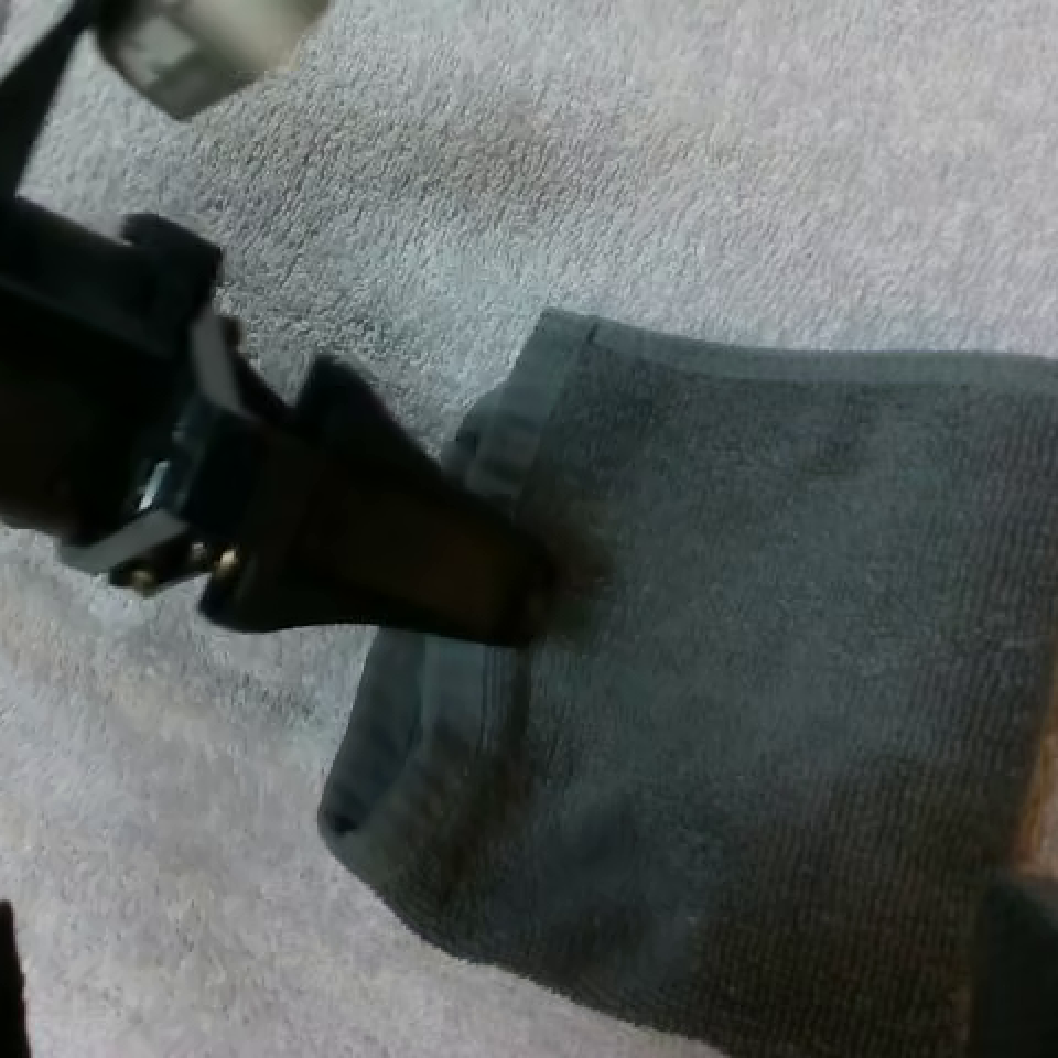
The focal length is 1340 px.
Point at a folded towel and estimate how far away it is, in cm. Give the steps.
Pixel: (803, 664)
Edge pixels: (616, 1014), (817, 354)
Apparent size = √((817 − 616)² + (1014 − 354)²) = 690 px
Physical size ≈ 15.8 cm
Depth = focal length × physical size ÷ apparent size = 1340 × 15.8 ÷ 690 = 30.7 cm
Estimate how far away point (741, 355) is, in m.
0.324
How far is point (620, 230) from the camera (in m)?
0.346
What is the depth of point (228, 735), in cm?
36.1
